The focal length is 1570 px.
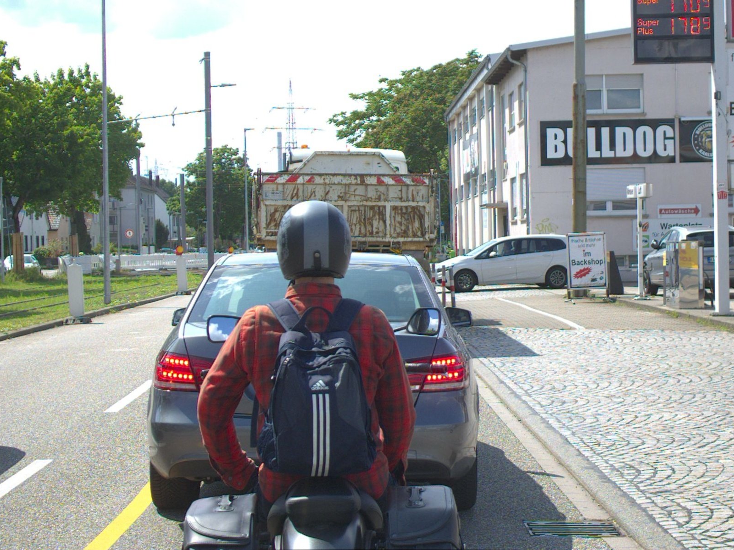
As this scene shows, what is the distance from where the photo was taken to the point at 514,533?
332 inches

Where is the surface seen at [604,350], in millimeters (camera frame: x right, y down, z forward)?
(3143, 993, 20809)

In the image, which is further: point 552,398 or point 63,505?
point 552,398

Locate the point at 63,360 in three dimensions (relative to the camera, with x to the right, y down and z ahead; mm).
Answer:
(-3938, 1111, 20472)

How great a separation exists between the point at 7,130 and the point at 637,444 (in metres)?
51.6

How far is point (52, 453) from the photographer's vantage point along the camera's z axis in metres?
11.5

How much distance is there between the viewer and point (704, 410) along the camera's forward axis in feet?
44.4

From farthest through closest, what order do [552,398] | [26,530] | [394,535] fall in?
[552,398] → [26,530] → [394,535]

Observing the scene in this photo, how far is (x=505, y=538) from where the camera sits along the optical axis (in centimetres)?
825

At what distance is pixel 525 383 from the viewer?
16513mm

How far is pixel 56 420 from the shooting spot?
13593 mm

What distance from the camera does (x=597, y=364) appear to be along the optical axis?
1849 centimetres

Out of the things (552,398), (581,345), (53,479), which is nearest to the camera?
(53,479)

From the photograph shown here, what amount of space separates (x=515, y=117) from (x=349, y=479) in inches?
2174

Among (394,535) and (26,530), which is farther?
(26,530)

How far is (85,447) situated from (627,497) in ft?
14.4

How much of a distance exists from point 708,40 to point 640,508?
57.6ft

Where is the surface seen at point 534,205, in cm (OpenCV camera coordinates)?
(562, -232, 5266)

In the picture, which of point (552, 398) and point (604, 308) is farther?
point (604, 308)

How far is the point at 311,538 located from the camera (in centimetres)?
461

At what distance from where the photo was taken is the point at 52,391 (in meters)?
16.2

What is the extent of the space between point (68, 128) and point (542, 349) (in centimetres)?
5543

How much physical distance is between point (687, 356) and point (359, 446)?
15018 mm
